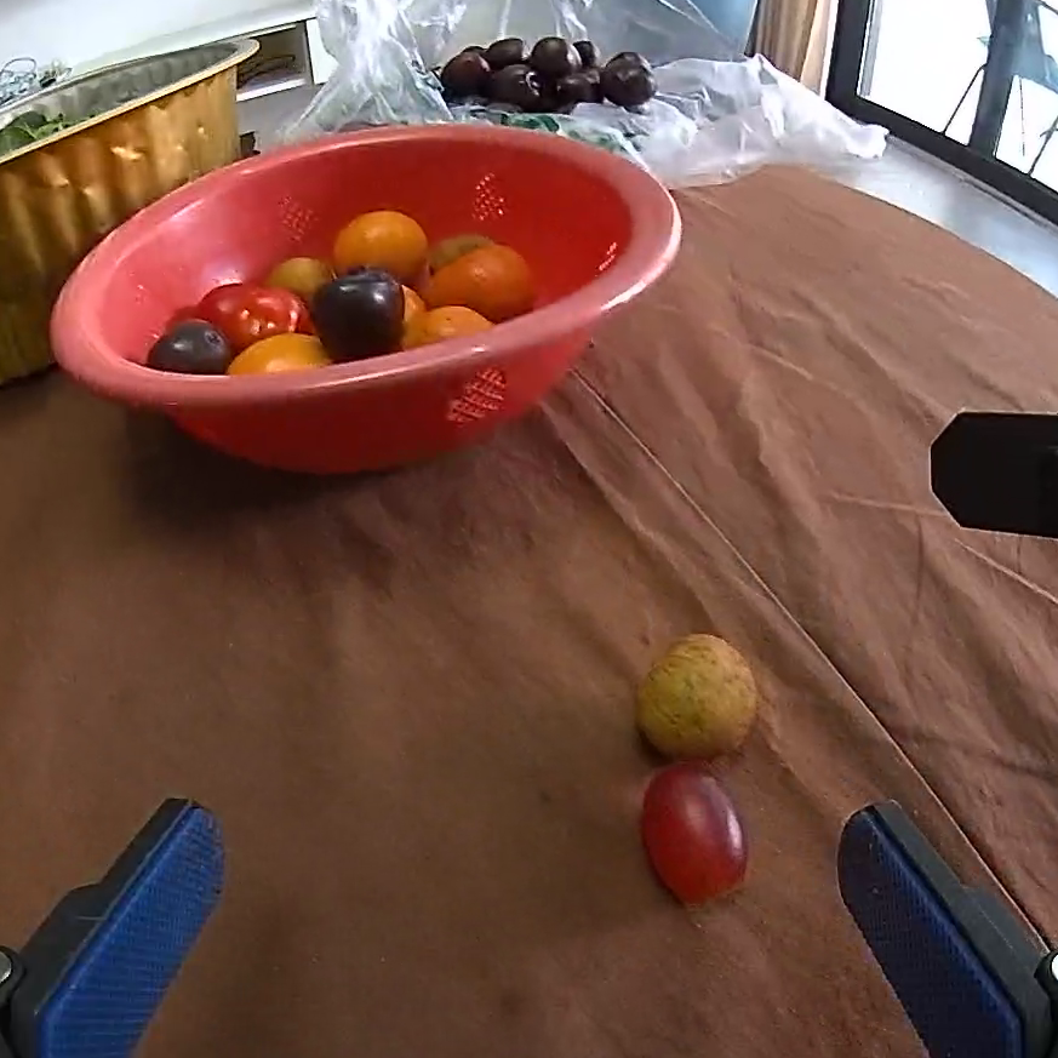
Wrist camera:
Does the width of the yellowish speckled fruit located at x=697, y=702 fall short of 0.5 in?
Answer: no
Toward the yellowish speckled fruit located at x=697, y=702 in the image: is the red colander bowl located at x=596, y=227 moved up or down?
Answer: down
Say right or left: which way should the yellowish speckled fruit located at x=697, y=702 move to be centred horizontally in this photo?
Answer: left
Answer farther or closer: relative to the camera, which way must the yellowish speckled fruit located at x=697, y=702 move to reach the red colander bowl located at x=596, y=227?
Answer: farther
